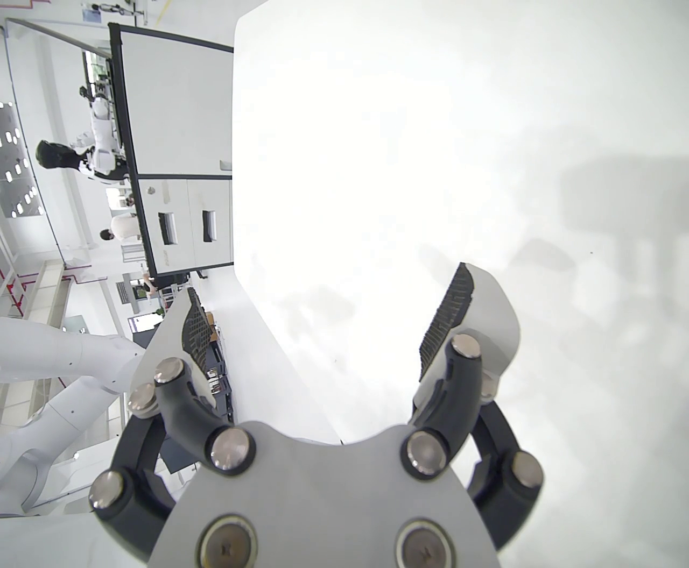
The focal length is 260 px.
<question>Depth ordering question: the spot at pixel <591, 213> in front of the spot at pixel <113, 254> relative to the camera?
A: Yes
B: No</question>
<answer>A: Yes</answer>
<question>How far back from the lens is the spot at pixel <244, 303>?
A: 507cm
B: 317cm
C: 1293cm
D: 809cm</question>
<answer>B: 317cm</answer>
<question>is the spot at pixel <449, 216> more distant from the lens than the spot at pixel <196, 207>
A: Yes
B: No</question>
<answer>B: No</answer>
